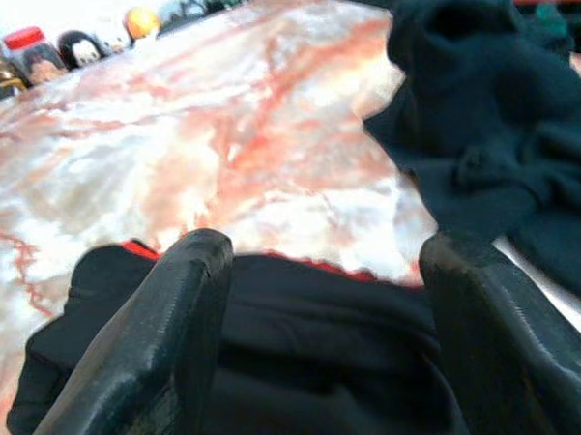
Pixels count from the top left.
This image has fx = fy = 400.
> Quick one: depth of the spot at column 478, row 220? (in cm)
About 24.4 centimetres.
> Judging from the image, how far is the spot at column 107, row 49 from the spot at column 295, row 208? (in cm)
About 110.4 centimetres.
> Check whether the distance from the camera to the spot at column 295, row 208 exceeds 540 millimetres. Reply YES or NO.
NO.
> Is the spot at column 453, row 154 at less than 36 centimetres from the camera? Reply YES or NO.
YES.
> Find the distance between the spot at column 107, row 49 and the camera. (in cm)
About 115.1 centimetres.
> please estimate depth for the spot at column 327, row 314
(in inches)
About 6.0 inches.
